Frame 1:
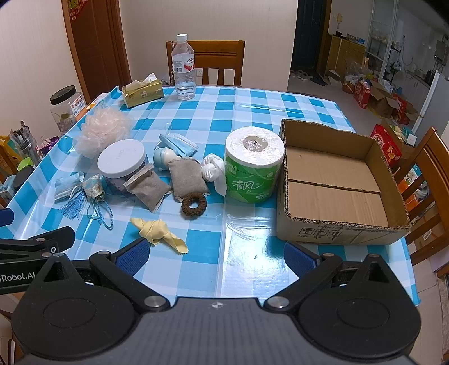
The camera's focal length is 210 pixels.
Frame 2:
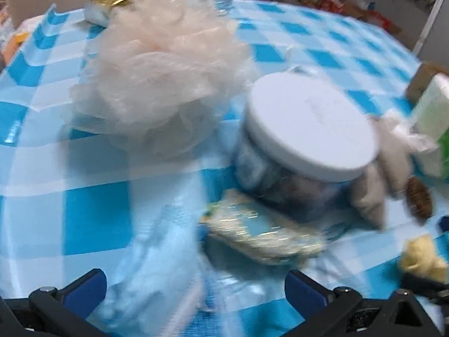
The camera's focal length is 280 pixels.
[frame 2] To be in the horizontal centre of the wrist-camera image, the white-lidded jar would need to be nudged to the left.
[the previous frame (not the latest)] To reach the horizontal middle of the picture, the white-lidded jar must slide right.
